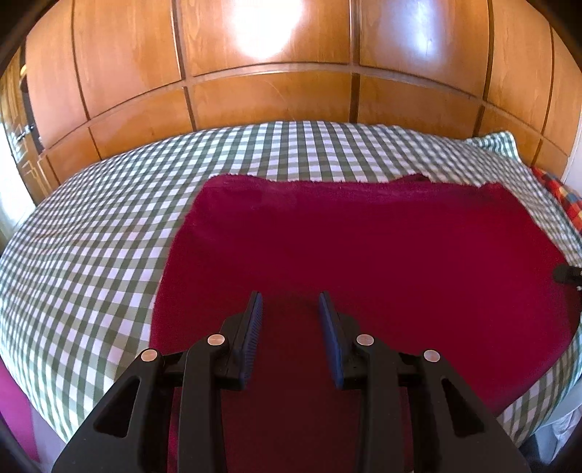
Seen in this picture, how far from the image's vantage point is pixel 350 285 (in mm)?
165

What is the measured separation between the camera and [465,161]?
0.348 meters

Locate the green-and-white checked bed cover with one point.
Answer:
(91, 233)

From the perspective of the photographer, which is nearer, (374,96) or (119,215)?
(119,215)

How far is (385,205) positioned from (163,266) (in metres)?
0.232

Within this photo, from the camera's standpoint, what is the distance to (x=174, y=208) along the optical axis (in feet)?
0.836

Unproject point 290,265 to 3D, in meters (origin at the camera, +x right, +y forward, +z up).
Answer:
(0.000, 0.179, -0.016)

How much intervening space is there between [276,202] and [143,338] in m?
0.174

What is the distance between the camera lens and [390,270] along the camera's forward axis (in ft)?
0.570

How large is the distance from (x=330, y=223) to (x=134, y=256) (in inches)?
8.30

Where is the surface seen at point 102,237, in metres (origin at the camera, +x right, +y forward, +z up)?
(-0.258, 0.227, 0.009)

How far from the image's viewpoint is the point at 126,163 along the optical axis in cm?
38.0

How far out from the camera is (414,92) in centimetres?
38.4

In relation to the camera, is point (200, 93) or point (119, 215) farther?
point (200, 93)

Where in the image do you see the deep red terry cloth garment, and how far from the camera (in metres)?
(364, 247), 0.189 metres

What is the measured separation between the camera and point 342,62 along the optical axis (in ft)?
1.186

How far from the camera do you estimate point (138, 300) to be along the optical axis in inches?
6.46

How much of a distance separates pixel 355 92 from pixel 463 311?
48.8 centimetres

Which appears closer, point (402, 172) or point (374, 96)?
point (402, 172)
